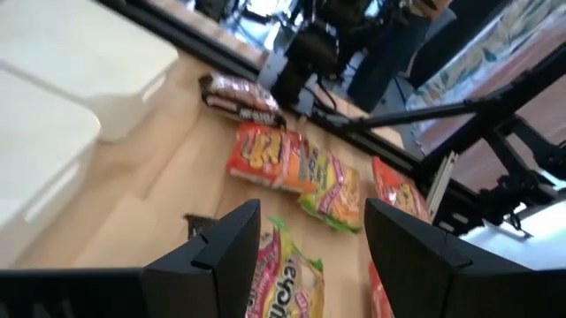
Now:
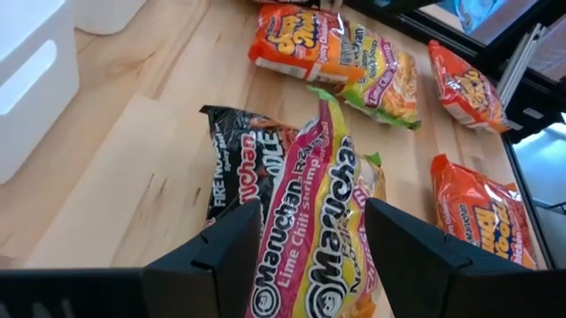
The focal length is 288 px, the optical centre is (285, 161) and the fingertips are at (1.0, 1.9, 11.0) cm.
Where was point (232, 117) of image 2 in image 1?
[206, 226]
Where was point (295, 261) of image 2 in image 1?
out of view
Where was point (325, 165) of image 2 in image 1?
[273, 277]
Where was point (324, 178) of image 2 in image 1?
[271, 288]
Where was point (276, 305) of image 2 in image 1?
out of view
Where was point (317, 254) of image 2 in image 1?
out of view
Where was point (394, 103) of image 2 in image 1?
[340, 211]
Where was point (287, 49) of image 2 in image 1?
[257, 164]
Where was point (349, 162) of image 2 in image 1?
[291, 276]
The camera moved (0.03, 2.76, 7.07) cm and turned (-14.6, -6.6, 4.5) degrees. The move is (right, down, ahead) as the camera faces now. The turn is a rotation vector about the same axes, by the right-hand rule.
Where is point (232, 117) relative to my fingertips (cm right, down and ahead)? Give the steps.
Same point in image 1: (206, 226)
Lens distortion: small
With the camera's turn undone = (206, 226) rotated by (14.6, 6.6, -4.5) degrees = (245, 155)
Shift in y = 155 - 117 = 38 px
Pixels from centre = 155 - 161 = -6 px
Depth = (focal length × move down - pixels from centre × move ahead) / shift = (288 × 2.76 - (-6) × 7.07) / 38 = (794.88 - (-42.42)) / 38 = 837.3 / 38 = 22.0 cm
Right of the camera = (x - centre x) × depth / focal length = (232 - 285) × 22.0 / 288 = -4.0 cm
Down from the camera = (y - centre y) × depth / focal length = (117 - 161) × 22.0 / 288 = -3.4 cm
From the fingertips = (right, down, depth) - fingertips = (-4.0, -3.4, 22.0) - (1.0, 1.9, 11.0) = (-5.0, -5.3, 11.0) cm
If I closed now, would that point be between the fingertips? no
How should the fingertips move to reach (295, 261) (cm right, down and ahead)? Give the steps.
Same point in image 1: out of view, so can't triangulate
Depth by eye ≈ 13.1 cm
Right of the camera = (x - centre x) × depth / focal length = (295 - 285) × 13.1 / 288 = 0.5 cm
Down from the camera = (y - centre y) × depth / focal length = (261 - 161) × 13.1 / 288 = 4.5 cm
From the fingertips = (right, down, depth) - fingertips = (0.5, 4.5, 13.1) - (1.0, 1.9, 11.0) = (-0.5, 2.6, 2.1) cm
If I closed now, would that point be between the fingertips? no
